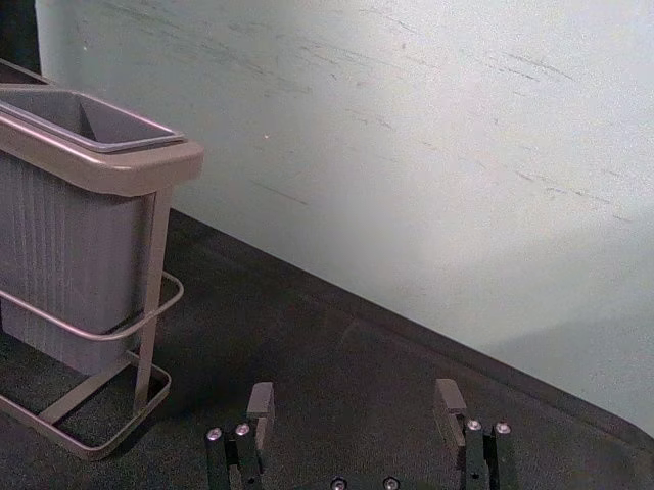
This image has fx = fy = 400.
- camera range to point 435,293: 28 inches
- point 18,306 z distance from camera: 8 inches
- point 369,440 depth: 11 inches
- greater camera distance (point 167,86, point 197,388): point 167,86
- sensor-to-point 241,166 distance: 30 inches
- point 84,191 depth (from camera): 6 inches
